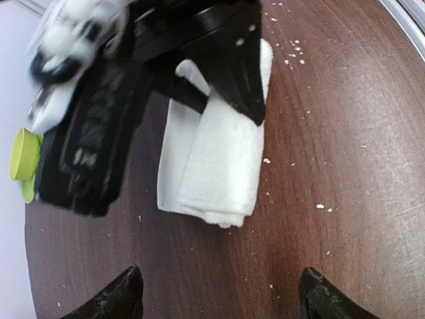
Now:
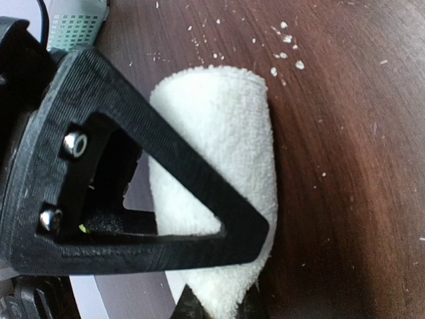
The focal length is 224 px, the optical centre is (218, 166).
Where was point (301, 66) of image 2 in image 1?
[303, 62]
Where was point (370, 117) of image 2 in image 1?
[334, 89]
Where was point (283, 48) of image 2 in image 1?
[294, 52]
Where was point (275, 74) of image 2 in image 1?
[286, 63]
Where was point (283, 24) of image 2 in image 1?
[296, 41]
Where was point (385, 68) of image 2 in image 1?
[345, 70]
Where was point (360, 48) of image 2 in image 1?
[334, 61]
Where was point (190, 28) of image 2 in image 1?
hidden
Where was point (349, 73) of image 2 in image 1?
[327, 69]
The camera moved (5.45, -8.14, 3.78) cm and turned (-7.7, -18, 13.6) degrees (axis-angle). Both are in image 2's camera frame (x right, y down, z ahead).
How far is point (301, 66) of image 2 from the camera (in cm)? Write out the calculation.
Same point in image 1: (303, 62)
Lens distortion: too large to triangulate
Depth ≈ 8.4 cm
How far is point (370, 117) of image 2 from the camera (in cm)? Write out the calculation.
Same point in image 1: (334, 89)
Lens distortion: too large to triangulate
Depth ≈ 6.7 cm
